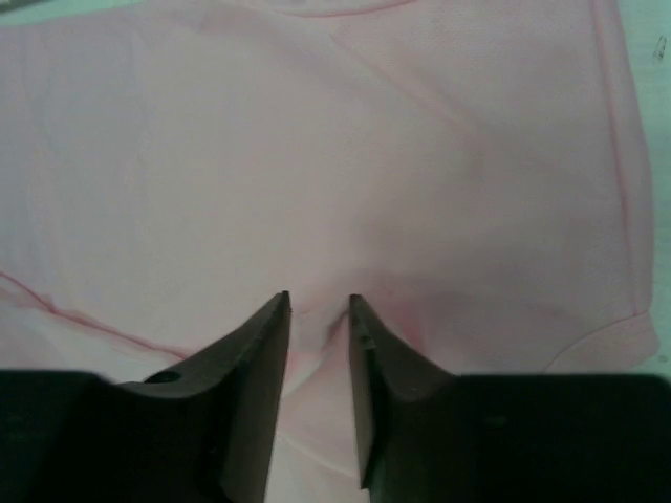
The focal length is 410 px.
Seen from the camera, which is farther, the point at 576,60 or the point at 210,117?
the point at 210,117

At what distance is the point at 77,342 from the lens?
36.0cm

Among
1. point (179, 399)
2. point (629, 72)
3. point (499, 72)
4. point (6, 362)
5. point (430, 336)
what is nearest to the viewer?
point (179, 399)

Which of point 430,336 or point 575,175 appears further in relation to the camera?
point 430,336

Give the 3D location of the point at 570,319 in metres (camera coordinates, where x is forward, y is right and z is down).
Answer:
(0.151, 0.087, 0.023)

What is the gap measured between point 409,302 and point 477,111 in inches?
3.34

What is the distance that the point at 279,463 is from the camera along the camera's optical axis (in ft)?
0.785

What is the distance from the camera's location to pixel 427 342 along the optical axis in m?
0.183

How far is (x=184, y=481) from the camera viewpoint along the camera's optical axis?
0.054m

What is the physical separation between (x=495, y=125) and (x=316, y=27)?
103 mm

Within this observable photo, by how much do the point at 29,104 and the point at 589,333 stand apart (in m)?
0.465

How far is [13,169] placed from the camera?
0.403 metres

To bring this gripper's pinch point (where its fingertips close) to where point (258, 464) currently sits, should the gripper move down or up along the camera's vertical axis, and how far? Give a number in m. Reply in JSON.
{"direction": "down", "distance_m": 0.029}

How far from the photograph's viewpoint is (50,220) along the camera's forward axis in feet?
1.206

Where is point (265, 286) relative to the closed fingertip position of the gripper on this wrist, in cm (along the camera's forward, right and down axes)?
(8.3, -3.3, 0.0)

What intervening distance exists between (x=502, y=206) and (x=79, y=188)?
0.330 m

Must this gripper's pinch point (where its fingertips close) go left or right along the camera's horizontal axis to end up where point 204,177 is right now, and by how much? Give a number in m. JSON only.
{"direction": "left", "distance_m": 0.074}

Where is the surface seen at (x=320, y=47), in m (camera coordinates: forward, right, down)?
(0.199, -0.008, -0.103)

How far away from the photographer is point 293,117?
21.2 centimetres

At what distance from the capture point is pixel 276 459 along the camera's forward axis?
0.789 ft

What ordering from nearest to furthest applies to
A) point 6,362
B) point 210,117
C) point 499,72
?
1. point 499,72
2. point 210,117
3. point 6,362

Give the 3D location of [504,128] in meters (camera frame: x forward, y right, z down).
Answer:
(0.157, 0.065, -0.050)

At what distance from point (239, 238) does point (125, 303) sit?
5.32 inches

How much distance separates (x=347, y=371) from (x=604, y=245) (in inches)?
4.95

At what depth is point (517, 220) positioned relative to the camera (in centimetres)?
15.8

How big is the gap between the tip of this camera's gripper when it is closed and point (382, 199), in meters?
0.064

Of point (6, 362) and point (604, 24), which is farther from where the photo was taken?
point (6, 362)
